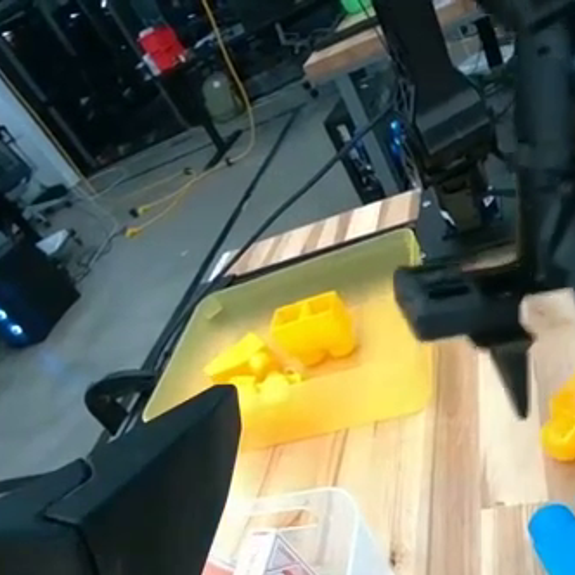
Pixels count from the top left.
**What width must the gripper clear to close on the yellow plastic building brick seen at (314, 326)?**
7.5 centimetres

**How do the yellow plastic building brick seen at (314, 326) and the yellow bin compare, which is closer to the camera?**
the yellow bin

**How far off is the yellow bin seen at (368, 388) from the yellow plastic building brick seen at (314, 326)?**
10.9 centimetres

